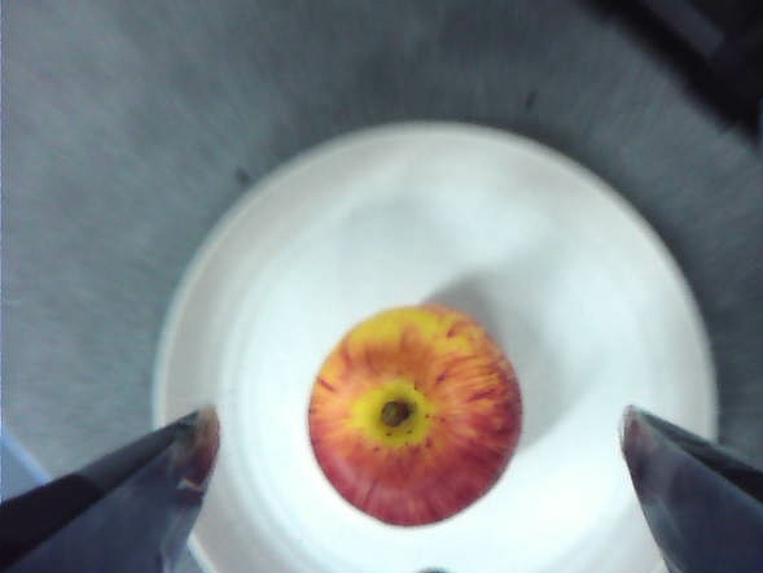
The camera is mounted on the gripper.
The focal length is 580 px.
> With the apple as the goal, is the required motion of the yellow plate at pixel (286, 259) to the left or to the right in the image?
right
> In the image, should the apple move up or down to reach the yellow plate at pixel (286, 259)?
up
